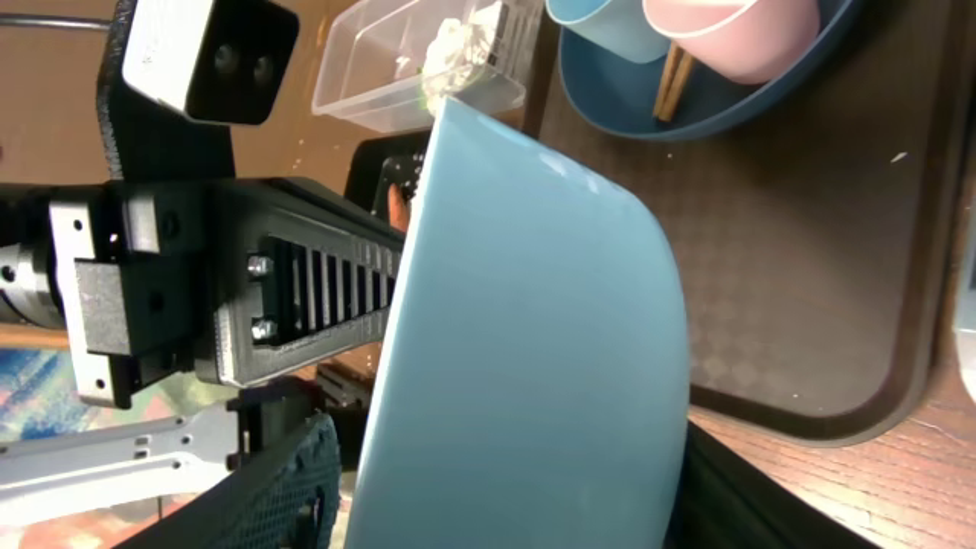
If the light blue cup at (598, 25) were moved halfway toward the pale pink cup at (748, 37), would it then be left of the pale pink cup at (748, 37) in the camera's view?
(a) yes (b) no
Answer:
(a)
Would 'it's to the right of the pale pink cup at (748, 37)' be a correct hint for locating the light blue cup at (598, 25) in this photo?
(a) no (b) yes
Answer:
(a)
